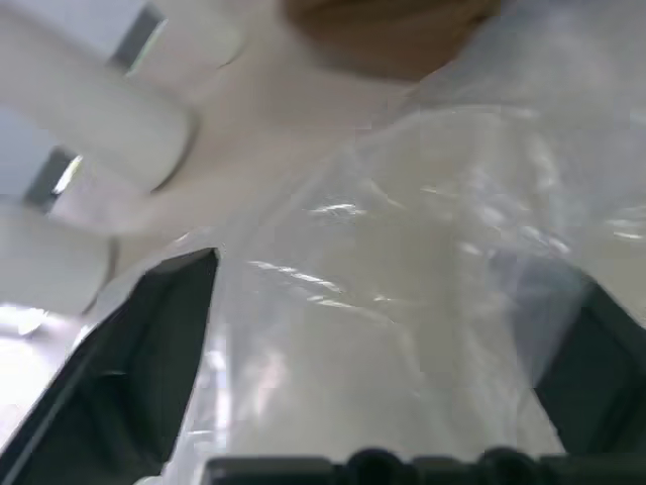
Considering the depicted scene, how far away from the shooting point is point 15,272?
230 millimetres

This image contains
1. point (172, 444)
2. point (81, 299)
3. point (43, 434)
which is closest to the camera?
point (43, 434)

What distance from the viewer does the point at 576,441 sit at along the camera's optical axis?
7.6cm

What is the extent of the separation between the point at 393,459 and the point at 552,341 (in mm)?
47

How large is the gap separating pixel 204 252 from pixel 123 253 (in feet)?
0.708

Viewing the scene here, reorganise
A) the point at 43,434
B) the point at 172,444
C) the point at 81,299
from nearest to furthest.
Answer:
1. the point at 43,434
2. the point at 172,444
3. the point at 81,299

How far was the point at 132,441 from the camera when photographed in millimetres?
65

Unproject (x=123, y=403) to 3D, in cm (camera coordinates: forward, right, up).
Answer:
(6.2, -3.1, -2.5)

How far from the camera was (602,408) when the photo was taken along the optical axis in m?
0.070

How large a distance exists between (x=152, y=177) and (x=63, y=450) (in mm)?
246

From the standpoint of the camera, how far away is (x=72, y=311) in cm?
26.8

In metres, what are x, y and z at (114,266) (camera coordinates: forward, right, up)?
(0.276, -0.145, -0.015)

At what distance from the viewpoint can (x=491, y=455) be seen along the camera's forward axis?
6.0 centimetres

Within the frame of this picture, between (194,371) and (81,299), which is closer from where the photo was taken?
(194,371)

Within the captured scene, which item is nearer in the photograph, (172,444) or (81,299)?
(172,444)

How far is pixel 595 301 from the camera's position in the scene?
7.6 centimetres

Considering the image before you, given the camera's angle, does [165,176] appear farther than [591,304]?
Yes

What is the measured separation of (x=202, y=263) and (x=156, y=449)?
1.51 inches

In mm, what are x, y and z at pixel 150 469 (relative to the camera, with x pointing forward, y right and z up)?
(70, -30, -40)

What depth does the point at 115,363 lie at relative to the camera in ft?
0.198

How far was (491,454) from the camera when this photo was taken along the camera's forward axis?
60mm

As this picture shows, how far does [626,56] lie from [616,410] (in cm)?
11.2
